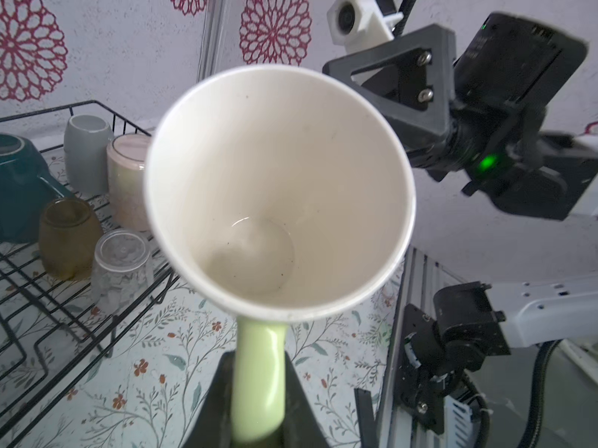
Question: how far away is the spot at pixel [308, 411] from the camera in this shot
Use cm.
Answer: In this image, the depth of the spot at pixel [308, 411] is roughly 6.4 cm.

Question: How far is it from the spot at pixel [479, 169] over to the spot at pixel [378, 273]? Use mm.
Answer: distance from the spot at pixel [479, 169] to the spot at pixel [378, 273] is roughly 192 mm

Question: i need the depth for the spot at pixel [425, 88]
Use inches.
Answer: The estimated depth of the spot at pixel [425, 88] from the camera is 6.0 in.

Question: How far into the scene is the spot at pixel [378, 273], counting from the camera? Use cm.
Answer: From where the picture was taken, the spot at pixel [378, 273] is about 7.0 cm away.

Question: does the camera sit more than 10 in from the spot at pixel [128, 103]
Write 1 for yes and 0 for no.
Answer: 1

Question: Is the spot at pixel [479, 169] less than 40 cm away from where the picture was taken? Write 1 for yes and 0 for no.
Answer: 1

